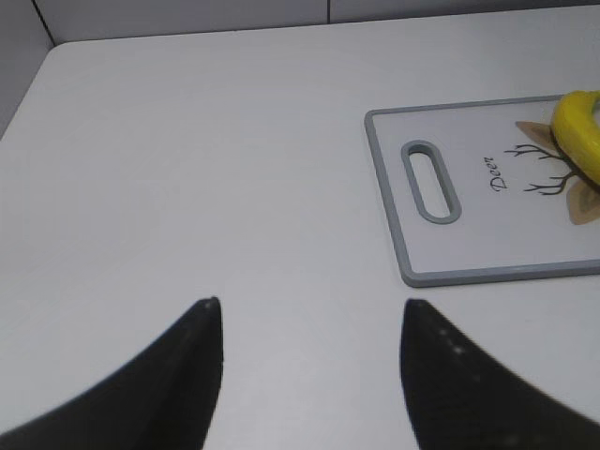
Q1. How far laterally do the gripper fingers have to travel to be aligned with the banana?
A1. 10.1 inches to the right

Q2. How much further along its pointing direction must the tool tip go to reach the level of the banana?
A2. 13.4 inches

